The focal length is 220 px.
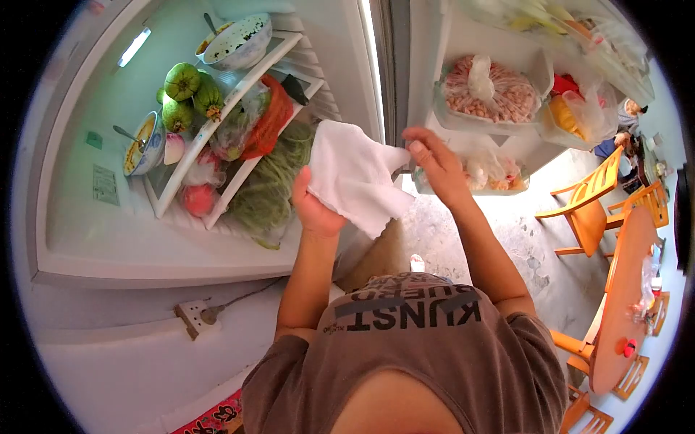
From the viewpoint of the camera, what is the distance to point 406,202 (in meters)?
0.29

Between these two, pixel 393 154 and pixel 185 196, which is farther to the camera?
pixel 185 196

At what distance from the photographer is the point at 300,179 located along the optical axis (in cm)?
28.3

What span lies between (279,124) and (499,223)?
157.2 cm

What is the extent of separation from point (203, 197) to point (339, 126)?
31.0 centimetres

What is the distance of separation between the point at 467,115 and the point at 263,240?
1.869 ft

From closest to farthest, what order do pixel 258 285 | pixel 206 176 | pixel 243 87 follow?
pixel 243 87 → pixel 206 176 → pixel 258 285

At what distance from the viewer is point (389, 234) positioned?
4.826ft

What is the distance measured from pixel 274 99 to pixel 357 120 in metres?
0.24

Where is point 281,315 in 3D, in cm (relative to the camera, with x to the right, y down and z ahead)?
(-13.2, 17.9, 37.1)

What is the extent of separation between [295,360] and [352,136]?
294 millimetres

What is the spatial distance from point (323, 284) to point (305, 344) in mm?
114

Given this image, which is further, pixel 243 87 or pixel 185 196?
pixel 185 196

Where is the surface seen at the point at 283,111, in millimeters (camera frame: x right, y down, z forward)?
(-139, -217, 398)

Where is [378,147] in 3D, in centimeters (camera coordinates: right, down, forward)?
(3.2, -9.0, 27.1)

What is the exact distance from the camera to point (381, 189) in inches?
11.14

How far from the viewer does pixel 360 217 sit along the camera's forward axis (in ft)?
1.02

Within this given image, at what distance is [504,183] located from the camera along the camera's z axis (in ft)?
1.99

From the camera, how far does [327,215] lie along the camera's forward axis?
328mm

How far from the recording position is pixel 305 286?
35.6 centimetres

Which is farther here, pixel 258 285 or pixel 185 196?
pixel 258 285

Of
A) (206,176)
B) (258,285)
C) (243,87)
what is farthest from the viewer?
(258,285)

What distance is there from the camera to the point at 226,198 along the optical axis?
1.385ft
